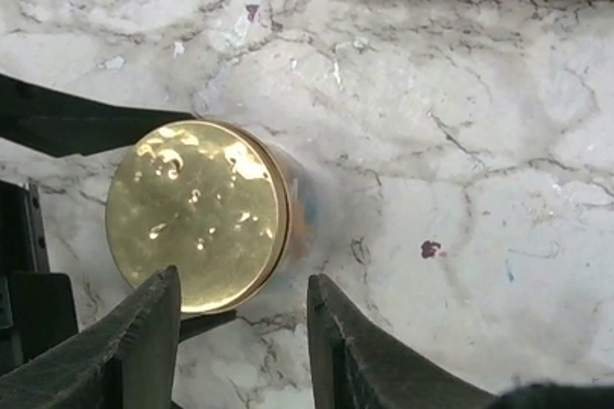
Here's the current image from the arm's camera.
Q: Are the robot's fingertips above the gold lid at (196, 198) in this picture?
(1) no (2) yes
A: 1
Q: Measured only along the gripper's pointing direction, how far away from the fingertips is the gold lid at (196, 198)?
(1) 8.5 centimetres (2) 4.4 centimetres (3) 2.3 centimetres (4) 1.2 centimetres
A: 1
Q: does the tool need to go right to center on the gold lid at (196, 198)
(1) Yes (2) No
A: 2
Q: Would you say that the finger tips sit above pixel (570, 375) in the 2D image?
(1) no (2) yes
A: 2
